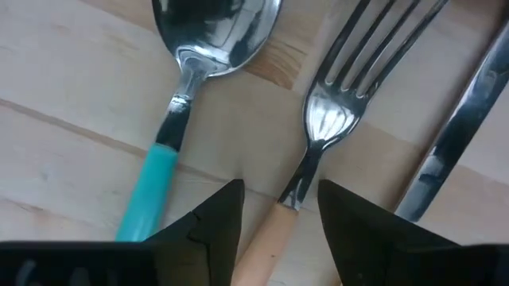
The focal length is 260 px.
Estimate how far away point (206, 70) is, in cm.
8.8
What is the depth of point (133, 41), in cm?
8.9
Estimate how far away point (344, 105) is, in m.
0.095
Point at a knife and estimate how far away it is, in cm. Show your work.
Location: (488, 82)
Endpoints: (451, 113), (477, 128)
Apparent span = sqrt((477 - 451)**2 + (128 - 113)**2) = 30 px
Real span ~ 1.1 cm
Depth = focal length * real span / apparent span = 260 * 1.1 / 30 = 9.5 cm
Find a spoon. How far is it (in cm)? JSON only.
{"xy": [215, 31], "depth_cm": 8.4}
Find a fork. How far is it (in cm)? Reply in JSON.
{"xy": [336, 102], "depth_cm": 9.5}
